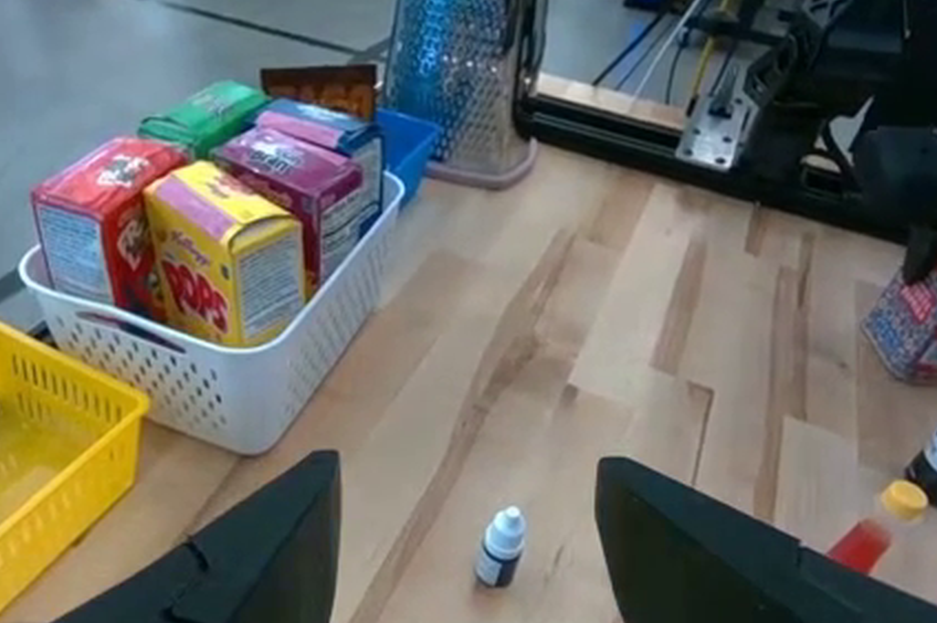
### Would the hand remain short of the white-capped dropper bottle following a 10 inches forward move along its axis?
A) No B) Yes
A

### Before grasping the white-capped dropper bottle, what lateral and vertical alignment move is needed?
A) 1.3 inches left, 5.4 inches down B) 1.3 inches left, 5.4 inches up C) 1.3 inches right, 5.4 inches up D) 1.3 inches right, 5.4 inches down
D

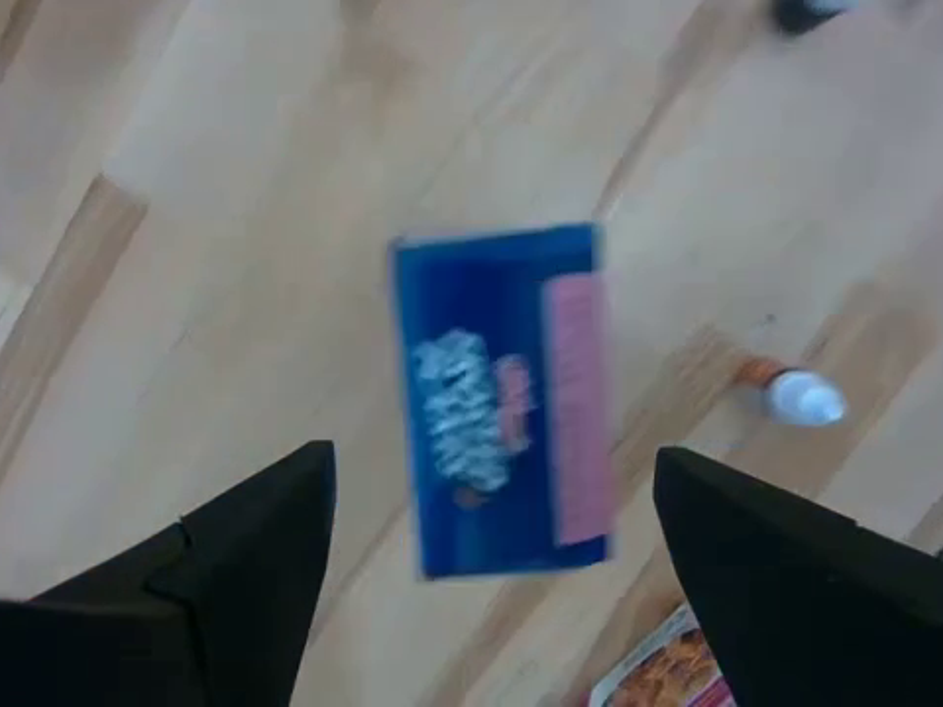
### Before grasping the blue packet located at (x=505, y=401), what lateral and vertical alignment move is needed (inches)?
0.1 inches right, 0.2 inches up.

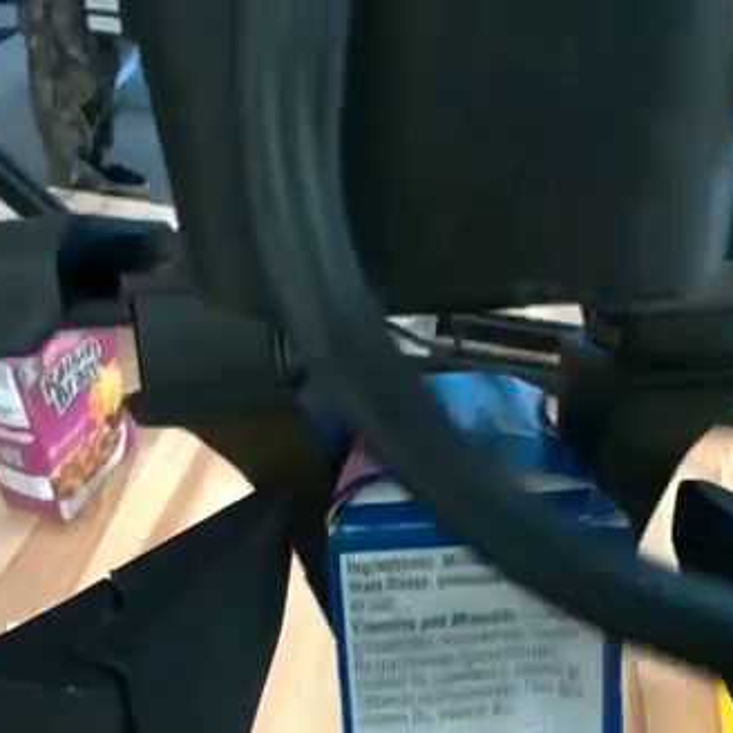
### Before grasping the box located at (x=470, y=649), what lateral and vertical alignment move is needed (inches)?
0.2 inches left, 0.5 inches down.

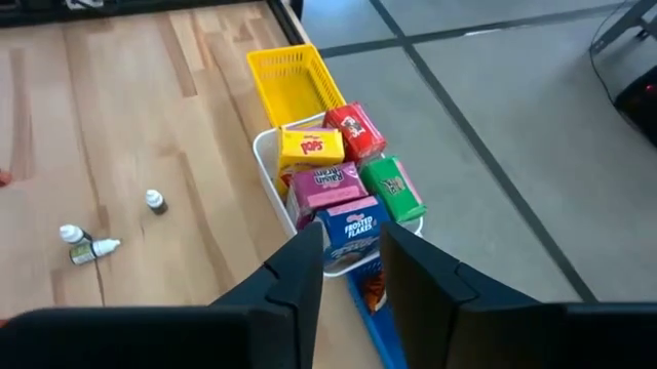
### Before grasping the blue bin located at (x=372, y=327), what lateral and vertical alignment move is needed?
A) 1.6 inches left, 9.3 inches up B) 1.6 inches left, 9.3 inches down C) 1.6 inches right, 9.3 inches down D) 1.6 inches right, 9.3 inches up
C

